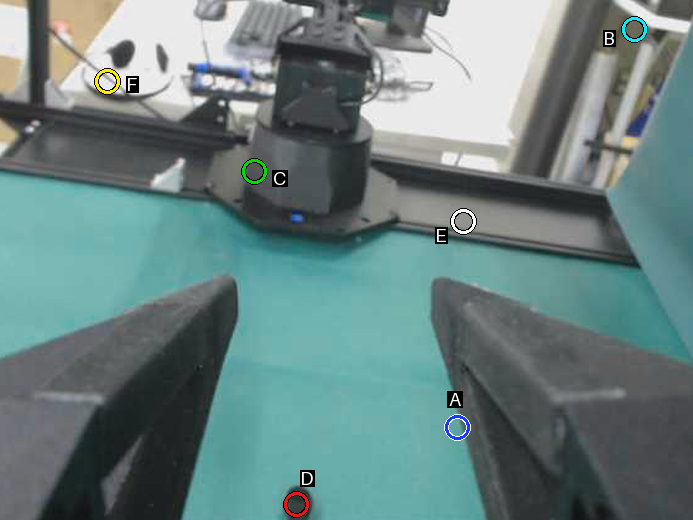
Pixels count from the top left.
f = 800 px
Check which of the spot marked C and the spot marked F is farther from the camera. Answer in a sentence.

The spot marked F lies farther out.

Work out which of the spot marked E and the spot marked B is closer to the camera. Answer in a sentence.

It's the spot marked E.

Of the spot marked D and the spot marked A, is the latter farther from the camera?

Yep

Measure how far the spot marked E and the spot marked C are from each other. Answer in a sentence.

That's roughly 24.1 centimetres.

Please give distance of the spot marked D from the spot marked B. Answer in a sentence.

The distance is about 298.5 centimetres.

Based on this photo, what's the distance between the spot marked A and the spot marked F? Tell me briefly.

Around 84.6 centimetres, point to point.

